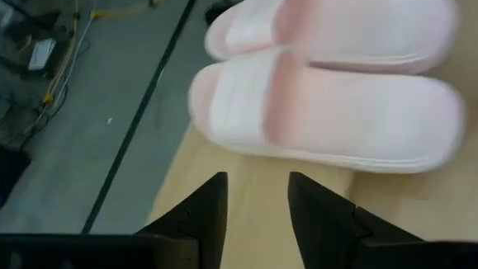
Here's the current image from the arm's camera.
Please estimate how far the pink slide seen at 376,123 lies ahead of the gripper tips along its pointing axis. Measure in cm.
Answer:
10.4cm more.
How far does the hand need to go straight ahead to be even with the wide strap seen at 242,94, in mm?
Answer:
I'd say 146mm.
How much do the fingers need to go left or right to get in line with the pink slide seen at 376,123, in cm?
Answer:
My estimate is 10.1cm right.
